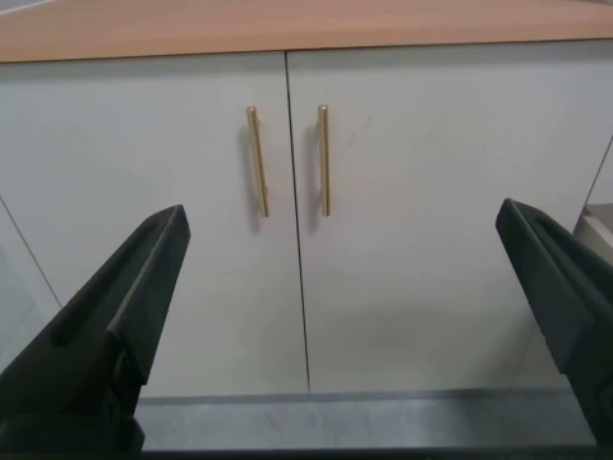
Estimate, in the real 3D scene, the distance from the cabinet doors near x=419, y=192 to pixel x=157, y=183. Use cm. around 33.8 centimeters
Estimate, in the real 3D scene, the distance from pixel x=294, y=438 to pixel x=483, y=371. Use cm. around 40.4 centimeters
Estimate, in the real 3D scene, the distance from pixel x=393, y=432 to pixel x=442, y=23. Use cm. around 76.8 centimeters
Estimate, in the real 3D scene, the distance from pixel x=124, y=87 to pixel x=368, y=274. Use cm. around 40.8 centimeters
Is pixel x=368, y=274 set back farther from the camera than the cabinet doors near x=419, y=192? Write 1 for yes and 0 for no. 1
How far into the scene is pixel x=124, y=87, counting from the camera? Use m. around 0.460 meters
